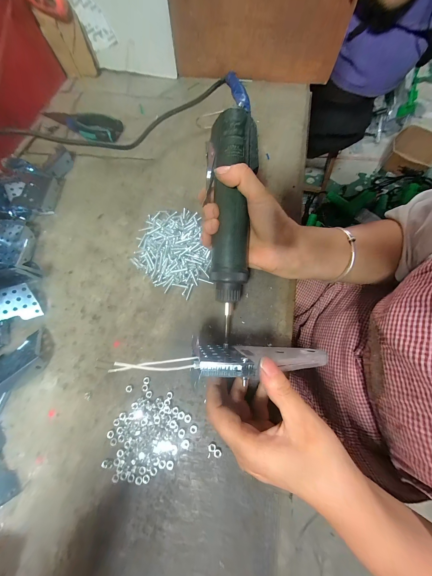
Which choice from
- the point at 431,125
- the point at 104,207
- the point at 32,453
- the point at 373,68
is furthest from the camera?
the point at 431,125

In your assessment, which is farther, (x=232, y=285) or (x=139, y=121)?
(x=139, y=121)

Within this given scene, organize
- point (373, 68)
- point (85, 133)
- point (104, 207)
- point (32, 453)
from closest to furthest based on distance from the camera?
point (32, 453) → point (104, 207) → point (85, 133) → point (373, 68)

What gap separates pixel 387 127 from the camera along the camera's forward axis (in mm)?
1418

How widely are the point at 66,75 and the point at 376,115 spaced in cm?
181.6

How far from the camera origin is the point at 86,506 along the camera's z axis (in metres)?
0.196

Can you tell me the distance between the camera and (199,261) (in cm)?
26.7

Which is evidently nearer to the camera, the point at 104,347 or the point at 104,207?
the point at 104,347

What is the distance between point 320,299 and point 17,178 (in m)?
0.536

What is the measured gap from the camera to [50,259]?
289 mm

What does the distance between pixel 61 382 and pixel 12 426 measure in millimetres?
64

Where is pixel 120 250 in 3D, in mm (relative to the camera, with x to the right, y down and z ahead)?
(-135, -53, 288)

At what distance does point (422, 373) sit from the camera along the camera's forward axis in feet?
0.586

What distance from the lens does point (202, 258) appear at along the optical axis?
0.882 feet

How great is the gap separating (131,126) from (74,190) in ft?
0.542

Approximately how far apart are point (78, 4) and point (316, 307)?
2.181ft

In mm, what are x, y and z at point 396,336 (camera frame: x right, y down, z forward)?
(180, 48, 205)

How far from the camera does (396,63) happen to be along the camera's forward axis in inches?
27.01

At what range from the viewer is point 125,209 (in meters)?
0.315

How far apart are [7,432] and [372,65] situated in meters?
1.241

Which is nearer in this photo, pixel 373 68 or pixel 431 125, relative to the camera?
pixel 373 68

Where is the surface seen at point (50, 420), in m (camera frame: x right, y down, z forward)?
(-0.181, 0.145, 0.224)

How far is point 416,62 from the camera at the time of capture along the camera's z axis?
717mm
